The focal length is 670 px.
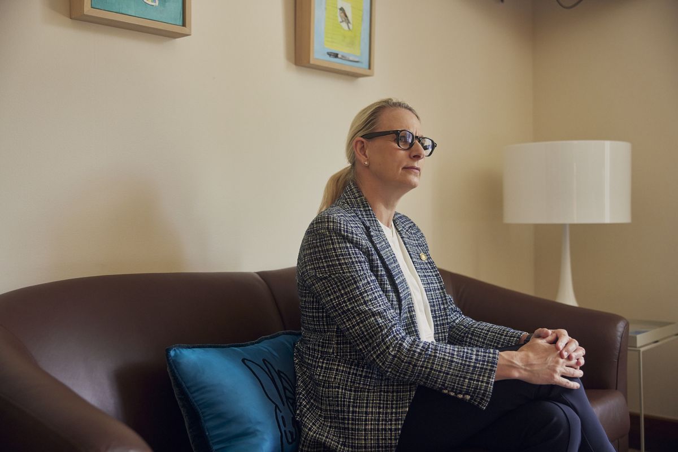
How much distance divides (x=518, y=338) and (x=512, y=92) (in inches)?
75.8

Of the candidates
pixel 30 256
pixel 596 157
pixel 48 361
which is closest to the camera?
pixel 48 361

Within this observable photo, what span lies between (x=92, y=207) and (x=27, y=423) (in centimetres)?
84

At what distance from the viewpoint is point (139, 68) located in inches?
77.5

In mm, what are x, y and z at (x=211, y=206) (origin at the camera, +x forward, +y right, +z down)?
(2154, -409, -62)

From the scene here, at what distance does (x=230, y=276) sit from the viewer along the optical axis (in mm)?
1985

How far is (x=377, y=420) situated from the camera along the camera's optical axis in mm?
1623

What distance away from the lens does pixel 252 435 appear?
153 cm

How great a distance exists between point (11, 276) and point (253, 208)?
816 millimetres

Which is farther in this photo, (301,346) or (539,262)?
(539,262)

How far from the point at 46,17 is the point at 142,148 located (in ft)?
1.40

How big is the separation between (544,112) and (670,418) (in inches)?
65.2

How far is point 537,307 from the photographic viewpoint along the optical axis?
7.84 feet

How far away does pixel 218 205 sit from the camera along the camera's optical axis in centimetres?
218

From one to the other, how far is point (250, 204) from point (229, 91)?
0.38m

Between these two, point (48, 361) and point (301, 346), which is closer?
point (48, 361)

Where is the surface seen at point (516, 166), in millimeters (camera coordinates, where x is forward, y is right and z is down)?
(2969, 781, -260)

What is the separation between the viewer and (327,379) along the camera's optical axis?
168cm

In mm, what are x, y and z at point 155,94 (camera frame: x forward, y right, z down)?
(2010, -547, -394)

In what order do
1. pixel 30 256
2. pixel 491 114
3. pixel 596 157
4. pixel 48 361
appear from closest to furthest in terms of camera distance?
pixel 48 361 → pixel 30 256 → pixel 596 157 → pixel 491 114

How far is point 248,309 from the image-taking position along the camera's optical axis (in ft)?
6.38

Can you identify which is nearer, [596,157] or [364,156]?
[364,156]

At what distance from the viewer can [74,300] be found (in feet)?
5.29
